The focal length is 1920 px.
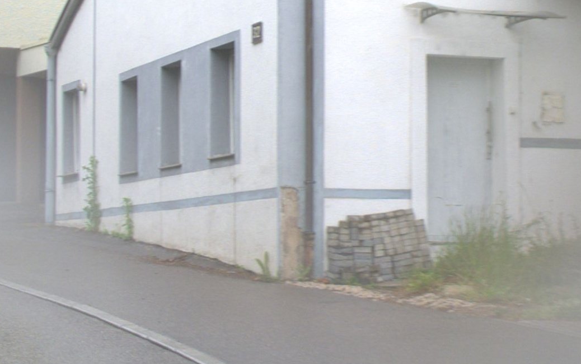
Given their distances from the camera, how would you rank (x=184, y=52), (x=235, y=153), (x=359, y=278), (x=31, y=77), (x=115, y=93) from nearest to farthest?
1. (x=359, y=278)
2. (x=235, y=153)
3. (x=184, y=52)
4. (x=115, y=93)
5. (x=31, y=77)

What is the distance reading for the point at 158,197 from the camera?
78.1ft

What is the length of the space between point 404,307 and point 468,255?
75 cm

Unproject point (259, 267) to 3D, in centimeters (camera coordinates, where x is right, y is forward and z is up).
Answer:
(-32, 2003, -89)

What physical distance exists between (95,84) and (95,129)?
2.02 feet

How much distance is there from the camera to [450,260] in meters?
19.6

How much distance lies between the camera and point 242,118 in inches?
840

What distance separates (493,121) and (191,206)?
13.4 feet

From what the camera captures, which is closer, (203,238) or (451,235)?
(451,235)

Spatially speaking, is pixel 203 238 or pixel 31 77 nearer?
pixel 203 238

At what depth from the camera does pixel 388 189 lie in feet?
63.8

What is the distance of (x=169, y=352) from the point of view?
14.2 m

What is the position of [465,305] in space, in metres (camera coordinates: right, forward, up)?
(1.49, 16.29, -1.04)

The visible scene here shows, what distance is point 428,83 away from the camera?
19.6m

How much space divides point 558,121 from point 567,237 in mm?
1205

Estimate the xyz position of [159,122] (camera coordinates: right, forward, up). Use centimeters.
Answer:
(-164, 2387, 73)

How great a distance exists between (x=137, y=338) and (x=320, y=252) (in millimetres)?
4410

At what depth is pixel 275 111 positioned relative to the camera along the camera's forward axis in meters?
19.6

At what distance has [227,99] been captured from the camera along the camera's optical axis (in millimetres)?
21362

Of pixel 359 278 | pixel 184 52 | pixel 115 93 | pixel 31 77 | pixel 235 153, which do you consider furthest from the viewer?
pixel 31 77

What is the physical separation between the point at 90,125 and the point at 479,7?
9.42 metres

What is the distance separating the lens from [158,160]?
78.1 ft

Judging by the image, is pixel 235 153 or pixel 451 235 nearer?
pixel 451 235
